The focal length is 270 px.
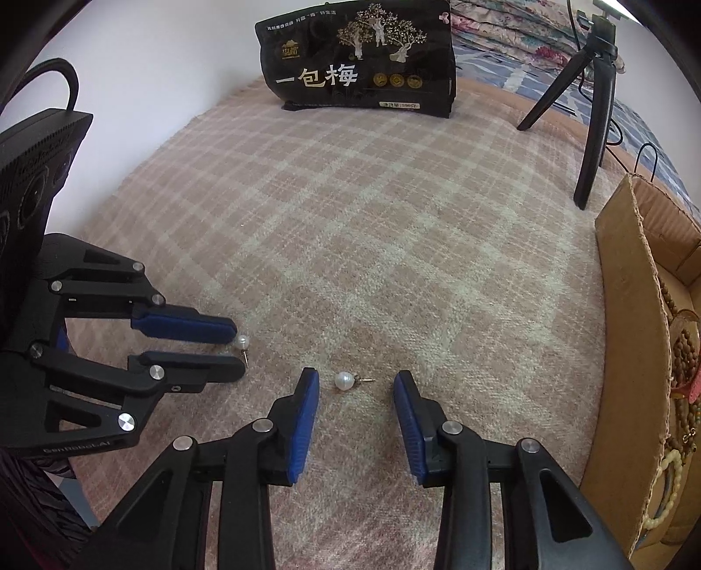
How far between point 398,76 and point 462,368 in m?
0.29

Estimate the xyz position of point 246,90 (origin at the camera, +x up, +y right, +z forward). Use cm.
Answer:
(42.1, -21.1, 37.5)

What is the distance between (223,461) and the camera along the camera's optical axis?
0.06 m

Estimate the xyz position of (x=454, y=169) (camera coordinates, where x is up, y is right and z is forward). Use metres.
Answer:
(0.109, 0.082, 0.186)

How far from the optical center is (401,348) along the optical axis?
0.428 feet

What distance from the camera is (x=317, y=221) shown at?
0.18m

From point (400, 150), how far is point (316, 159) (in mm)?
75

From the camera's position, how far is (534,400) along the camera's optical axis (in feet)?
0.35

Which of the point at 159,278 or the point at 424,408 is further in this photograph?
the point at 159,278

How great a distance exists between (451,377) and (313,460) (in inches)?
3.03

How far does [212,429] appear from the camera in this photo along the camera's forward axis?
4.85 inches

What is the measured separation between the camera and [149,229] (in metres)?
0.21

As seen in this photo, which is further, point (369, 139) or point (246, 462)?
point (369, 139)

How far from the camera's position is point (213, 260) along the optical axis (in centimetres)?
17.6

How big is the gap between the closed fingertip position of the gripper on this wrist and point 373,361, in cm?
1.3

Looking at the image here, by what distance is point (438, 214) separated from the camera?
0.545 ft

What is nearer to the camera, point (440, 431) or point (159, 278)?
point (440, 431)

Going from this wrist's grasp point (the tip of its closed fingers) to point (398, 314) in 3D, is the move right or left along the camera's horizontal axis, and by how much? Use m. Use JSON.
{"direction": "right", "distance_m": 0.022}

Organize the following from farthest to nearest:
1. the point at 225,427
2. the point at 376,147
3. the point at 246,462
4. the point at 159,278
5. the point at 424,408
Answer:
the point at 376,147
the point at 159,278
the point at 225,427
the point at 424,408
the point at 246,462

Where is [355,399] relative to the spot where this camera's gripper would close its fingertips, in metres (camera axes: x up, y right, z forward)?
(-0.008, 0.000, -0.006)

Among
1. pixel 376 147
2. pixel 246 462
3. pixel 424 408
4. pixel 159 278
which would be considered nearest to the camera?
pixel 246 462

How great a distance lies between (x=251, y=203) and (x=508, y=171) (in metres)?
0.22

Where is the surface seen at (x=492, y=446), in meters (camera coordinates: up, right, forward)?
(-0.044, 0.044, 0.068)

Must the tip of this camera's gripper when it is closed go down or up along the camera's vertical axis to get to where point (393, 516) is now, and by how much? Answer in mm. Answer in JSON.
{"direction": "down", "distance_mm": 61}

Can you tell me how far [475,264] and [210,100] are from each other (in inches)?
21.77

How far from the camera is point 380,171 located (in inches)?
7.63

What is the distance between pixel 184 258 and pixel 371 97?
0.26m
